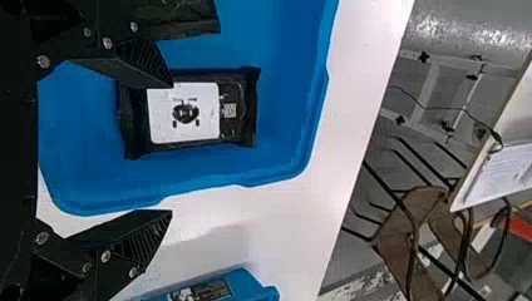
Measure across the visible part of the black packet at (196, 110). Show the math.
True size ~ 13.4 cm
Edges: (119, 118), (256, 104)
Size in the image = sqrt((256 - 119)**2 + (118 - 104)**2) = 138 px
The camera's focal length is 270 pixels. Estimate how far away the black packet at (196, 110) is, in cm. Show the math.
Depth = focal length * true size / size in the image = 270 * 13.4 / 138 = 26.2 cm
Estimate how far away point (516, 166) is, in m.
1.020
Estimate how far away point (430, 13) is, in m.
1.494
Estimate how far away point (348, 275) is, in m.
2.499
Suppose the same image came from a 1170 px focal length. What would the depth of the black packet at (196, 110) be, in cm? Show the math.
Depth = focal length * true size / size in the image = 1170 * 13.4 / 138 = 113.6 cm
